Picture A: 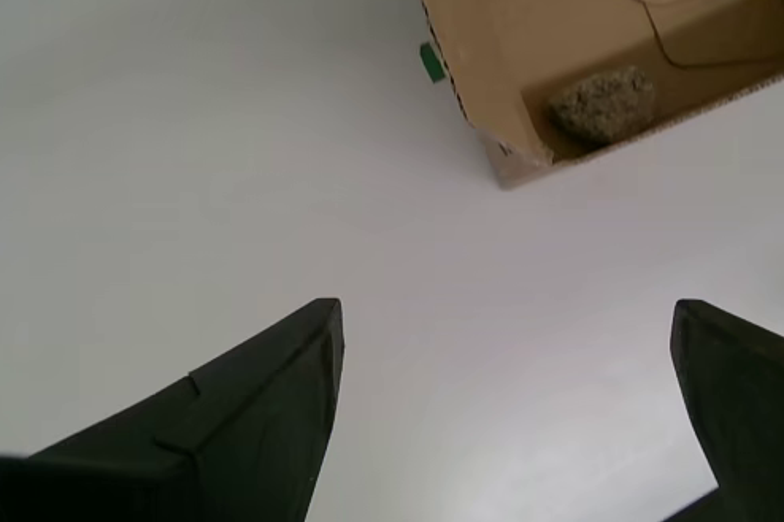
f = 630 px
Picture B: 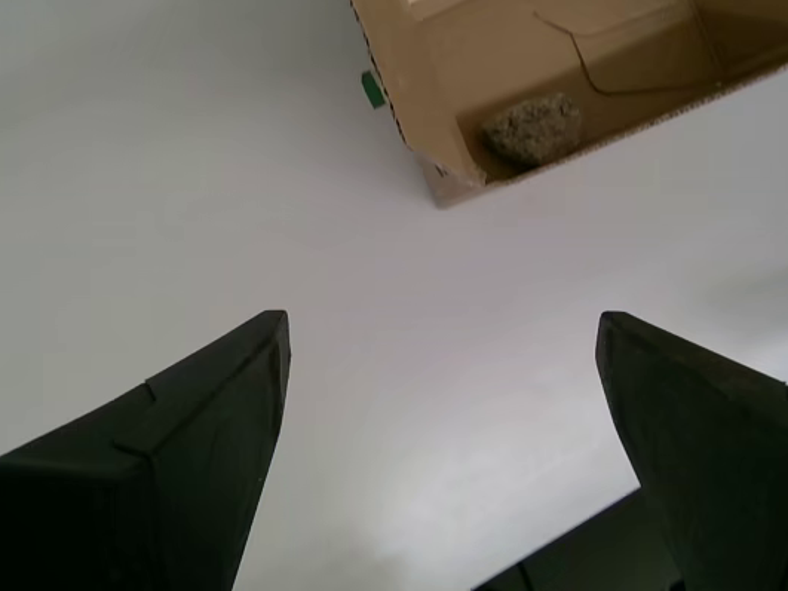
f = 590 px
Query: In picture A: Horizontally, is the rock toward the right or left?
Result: right
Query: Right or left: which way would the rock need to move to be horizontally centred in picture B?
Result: left
